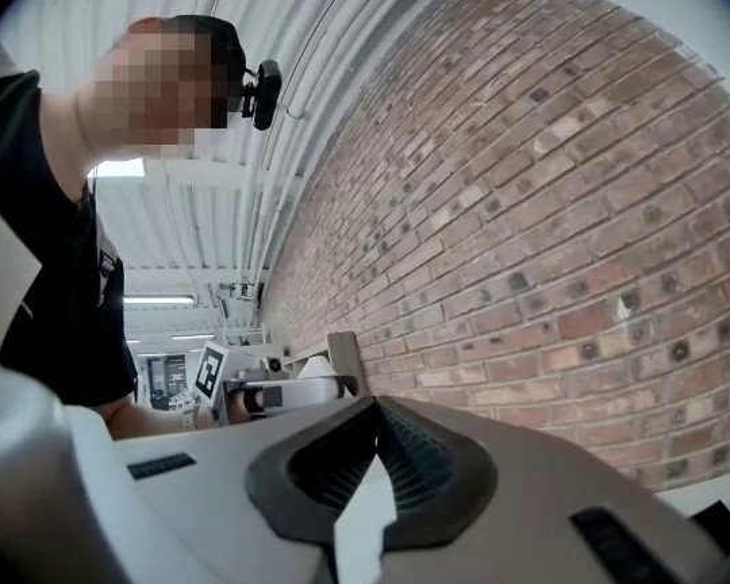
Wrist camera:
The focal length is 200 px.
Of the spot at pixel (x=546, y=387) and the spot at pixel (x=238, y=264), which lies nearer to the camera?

the spot at pixel (x=546, y=387)

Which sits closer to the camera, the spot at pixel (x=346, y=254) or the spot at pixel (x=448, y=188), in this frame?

the spot at pixel (x=448, y=188)

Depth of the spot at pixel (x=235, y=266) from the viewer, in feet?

9.6 ft

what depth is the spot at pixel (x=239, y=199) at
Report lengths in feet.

6.1 ft

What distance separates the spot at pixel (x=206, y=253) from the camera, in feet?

8.0 ft

